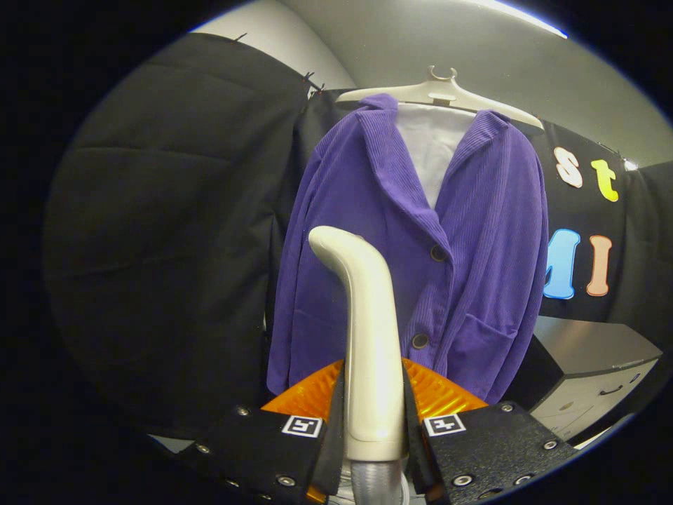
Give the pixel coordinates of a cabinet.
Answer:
[589, 372]

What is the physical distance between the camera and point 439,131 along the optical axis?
0.270 meters

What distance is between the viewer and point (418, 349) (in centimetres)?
23.9

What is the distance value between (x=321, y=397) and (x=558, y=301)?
0.974m

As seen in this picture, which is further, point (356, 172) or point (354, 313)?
point (356, 172)

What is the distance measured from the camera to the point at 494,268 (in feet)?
0.766

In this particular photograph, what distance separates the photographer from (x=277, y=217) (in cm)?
90.0

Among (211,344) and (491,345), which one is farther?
(211,344)

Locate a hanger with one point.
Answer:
(442,95)

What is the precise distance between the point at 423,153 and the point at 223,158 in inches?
26.97

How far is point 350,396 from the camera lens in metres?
0.092

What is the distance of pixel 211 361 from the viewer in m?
0.674

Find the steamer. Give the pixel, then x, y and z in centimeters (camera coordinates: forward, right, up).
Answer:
(369, 337), at (11.7, 1.7, -5.3)

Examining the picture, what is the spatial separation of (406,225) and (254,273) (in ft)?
2.315

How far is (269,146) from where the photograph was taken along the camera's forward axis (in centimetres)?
83.2

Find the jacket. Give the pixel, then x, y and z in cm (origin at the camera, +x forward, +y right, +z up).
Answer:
(435, 266), at (24.6, 11.3, -1.9)

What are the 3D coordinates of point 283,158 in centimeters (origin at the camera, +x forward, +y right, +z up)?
(90.1, -24.1, 45.9)

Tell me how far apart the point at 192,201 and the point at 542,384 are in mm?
1004

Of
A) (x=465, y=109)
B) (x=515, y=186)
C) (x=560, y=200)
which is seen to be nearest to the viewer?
(x=515, y=186)

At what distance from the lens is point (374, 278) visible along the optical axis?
149 mm

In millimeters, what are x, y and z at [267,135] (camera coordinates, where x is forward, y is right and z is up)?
(810, -306, 554)

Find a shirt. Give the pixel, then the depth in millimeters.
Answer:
(432, 151), 275 millimeters
